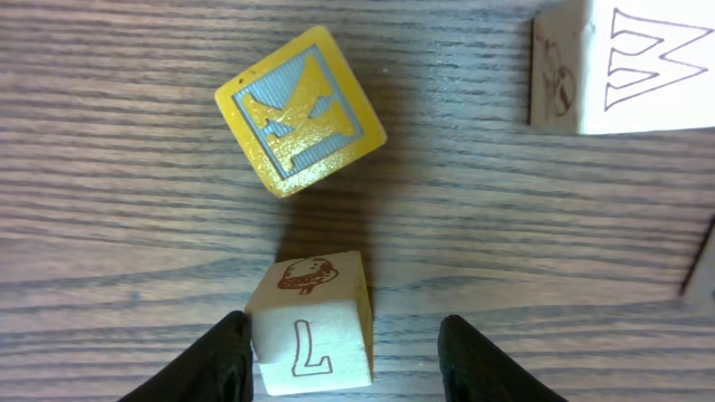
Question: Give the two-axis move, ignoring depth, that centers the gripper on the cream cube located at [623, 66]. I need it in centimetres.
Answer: right by 5.7; up by 6.5

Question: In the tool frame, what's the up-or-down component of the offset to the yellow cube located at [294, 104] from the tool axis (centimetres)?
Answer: up by 5.7

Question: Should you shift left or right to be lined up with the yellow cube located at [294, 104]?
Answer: left

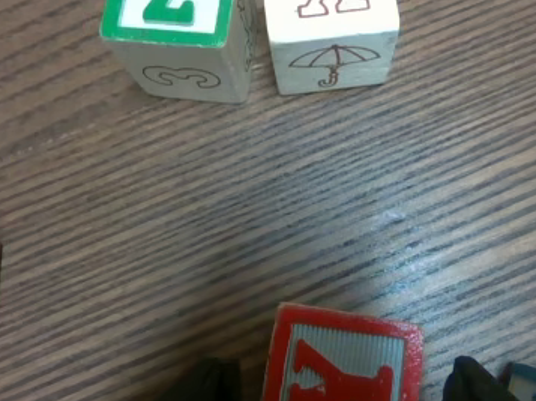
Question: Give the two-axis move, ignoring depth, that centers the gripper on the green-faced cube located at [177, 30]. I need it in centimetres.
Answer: left by 3.2; up by 6.1

